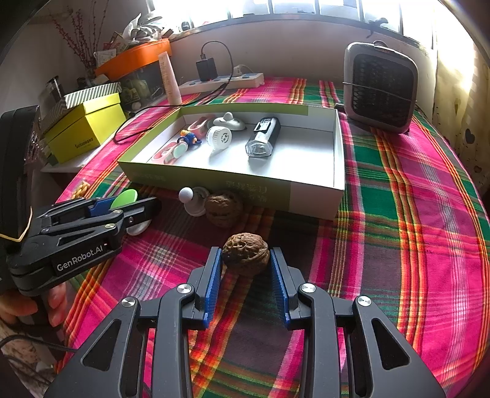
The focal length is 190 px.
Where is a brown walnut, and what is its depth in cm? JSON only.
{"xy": [246, 257], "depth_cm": 10.5}
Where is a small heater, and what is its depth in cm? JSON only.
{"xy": [379, 91], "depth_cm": 17.3}
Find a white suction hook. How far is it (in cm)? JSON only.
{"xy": [193, 200], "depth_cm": 15.3}
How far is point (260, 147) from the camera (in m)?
0.19
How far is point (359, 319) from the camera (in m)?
0.05
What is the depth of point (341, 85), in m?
0.38
